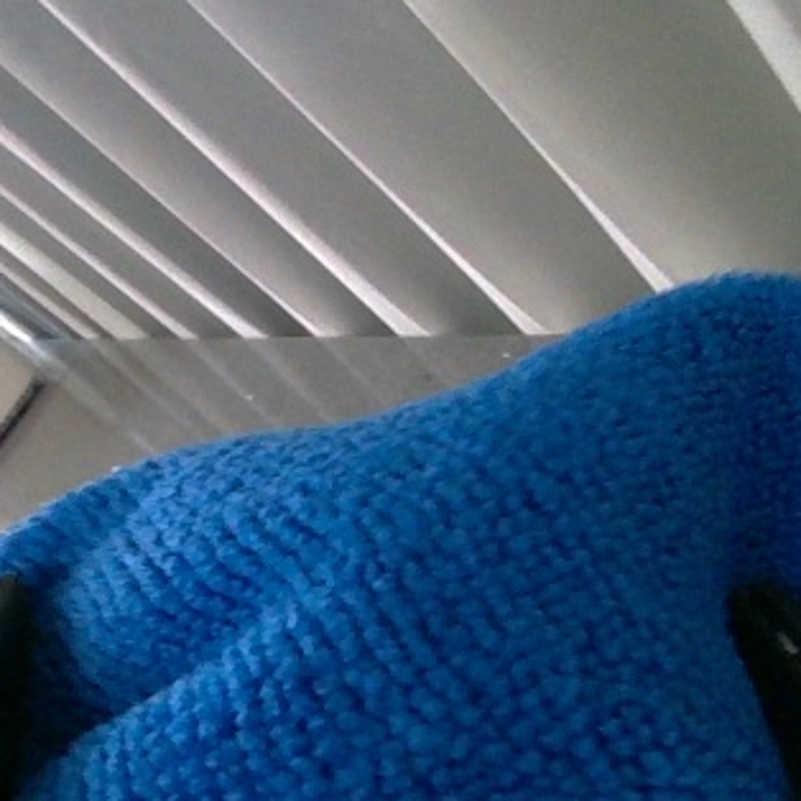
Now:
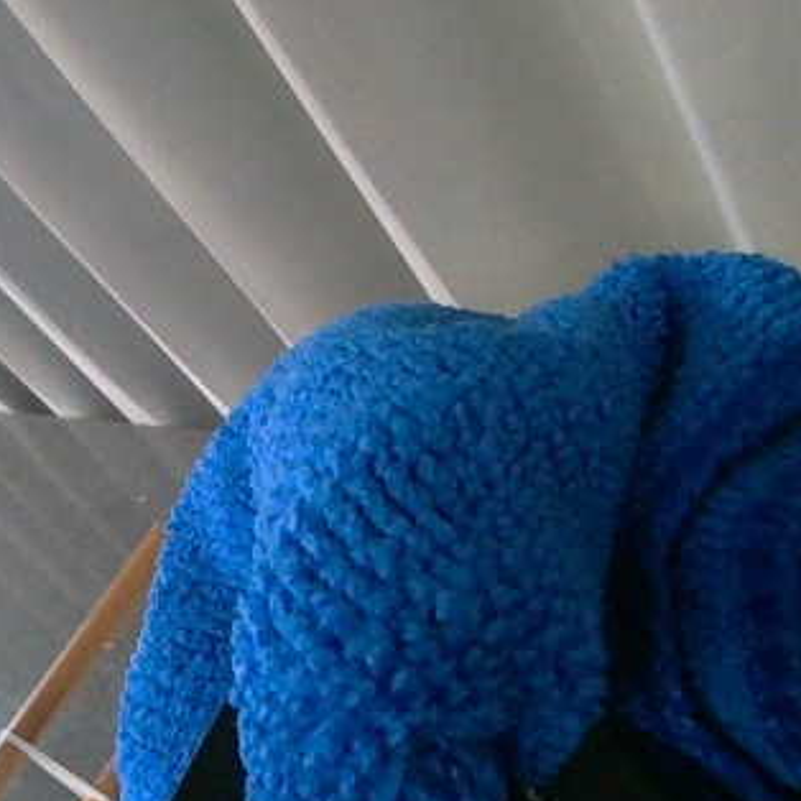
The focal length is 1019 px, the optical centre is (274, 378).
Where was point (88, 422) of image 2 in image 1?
[349, 339]
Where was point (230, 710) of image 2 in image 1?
on the gripper
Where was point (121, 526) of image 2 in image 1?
hidden
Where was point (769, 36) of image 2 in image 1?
out of view
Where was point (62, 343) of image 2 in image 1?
[318, 250]
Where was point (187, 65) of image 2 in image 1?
out of view
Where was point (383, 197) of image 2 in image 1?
out of view
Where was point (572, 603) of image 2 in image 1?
on the gripper
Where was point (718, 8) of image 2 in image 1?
out of view
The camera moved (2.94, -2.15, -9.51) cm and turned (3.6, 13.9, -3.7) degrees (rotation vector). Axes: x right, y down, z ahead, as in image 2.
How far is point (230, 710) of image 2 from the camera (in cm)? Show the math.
In image 1: it moves with the camera, so can't triangulate
Depth by eye ≈ 7.7 cm
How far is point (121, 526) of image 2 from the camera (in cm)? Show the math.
In image 1: hidden, so can't triangulate
Depth by eye ≈ 78.3 cm
